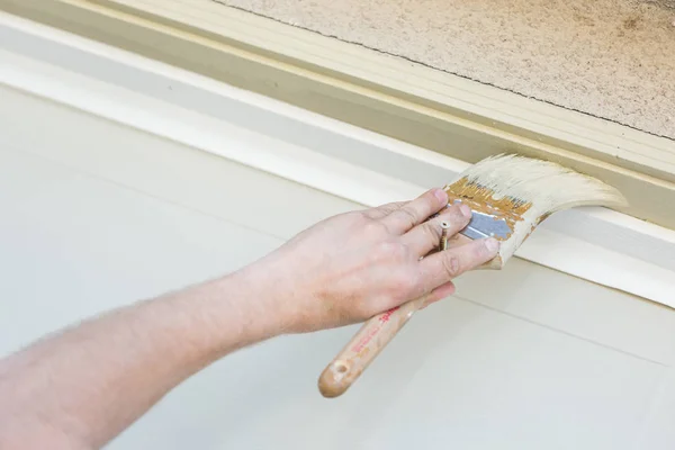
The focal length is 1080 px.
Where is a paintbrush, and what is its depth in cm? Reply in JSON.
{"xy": [492, 215], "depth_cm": 78.7}
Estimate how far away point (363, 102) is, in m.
0.88
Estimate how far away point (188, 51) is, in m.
0.92
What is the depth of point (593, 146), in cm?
81.6
